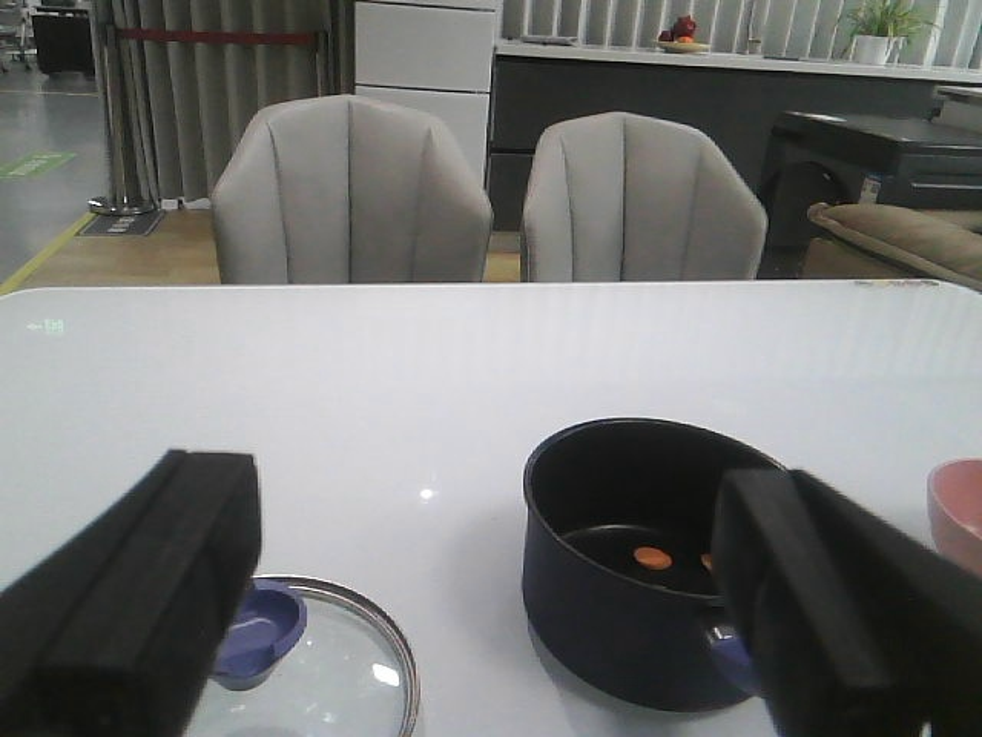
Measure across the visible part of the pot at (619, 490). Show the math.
Actual size ≈ 17.4 cm
Edge pixels: (620, 697), (659, 420)
Apparent size = √((659 − 620)² + (697 − 420)²) = 280 px
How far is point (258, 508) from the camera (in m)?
0.101
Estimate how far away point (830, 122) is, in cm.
218.8
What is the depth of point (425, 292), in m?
0.954
